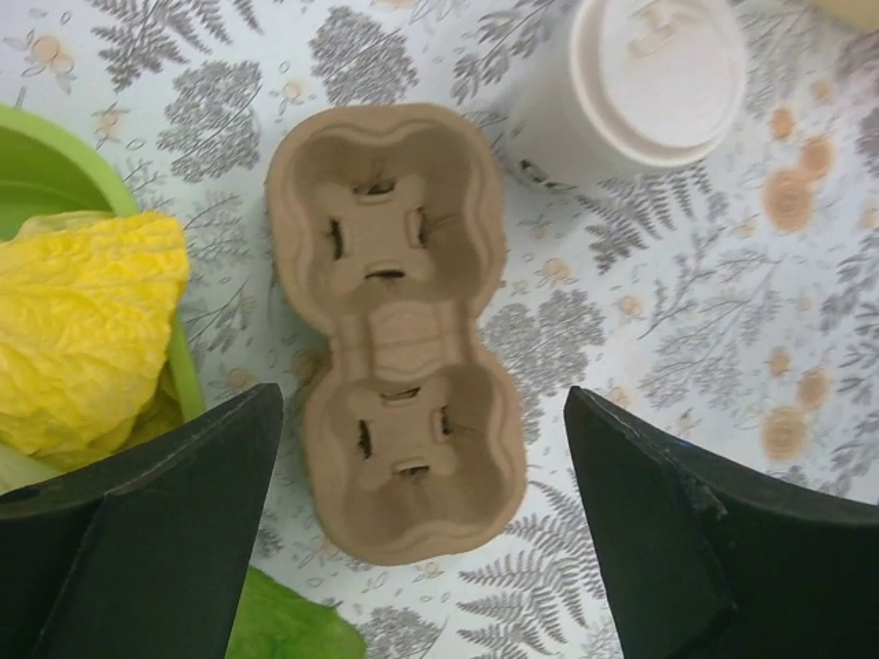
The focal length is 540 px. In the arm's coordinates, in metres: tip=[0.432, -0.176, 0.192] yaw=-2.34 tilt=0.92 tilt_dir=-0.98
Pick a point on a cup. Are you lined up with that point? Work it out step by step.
Cup: at (636, 95)
Going straight down, the gripper lands at: (368, 375)
Offset right in the image ≈ 0.104 m
Offset up in the image ≈ 0.120 m
Image right, in the arm's axes = (cos(yaw), sin(yaw)) = (cos(-2.34), sin(-2.34)) = (-0.696, -0.718)
Image up, in the arm's axes = (-sin(yaw), cos(yaw)) = (0.718, -0.696)
Move = offset right × image right + offset up × image up = 0.104 × (-0.696, -0.718) + 0.120 × (0.718, -0.696) = (0.014, -0.158) m
New position = tip + move = (0.432, -0.176) + (0.014, -0.158) = (0.446, -0.334) m
Length of the move = √(0.014² + (-0.158)²) = 0.159 m
Lined up (within 0.02 m)? 0.159 ≥ 0.02, so no
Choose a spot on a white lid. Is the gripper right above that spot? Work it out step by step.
White lid: at (669, 54)
Going straight down, the gripper lands at: (368, 375)
Offset right in the image ≈ 0.120 m
Offset up in the image ≈ 0.139 m
Image right, in the arm's axes = (cos(yaw), sin(yaw)) = (cos(-2.34), sin(-2.34)) = (-0.696, -0.718)
Image up, in the arm's axes = (-sin(yaw), cos(yaw)) = (0.718, -0.696)
Move = offset right × image right + offset up × image up = 0.120 × (-0.696, -0.718) + 0.139 × (0.718, -0.696) = (0.016, -0.183) m
New position = tip + move = (0.432, -0.176) + (0.016, -0.183) = (0.448, -0.359) m
Length of the move = √(0.016² + (-0.183)²) = 0.184 m
Lined up (within 0.02 m)? 0.184 ≥ 0.02, so no
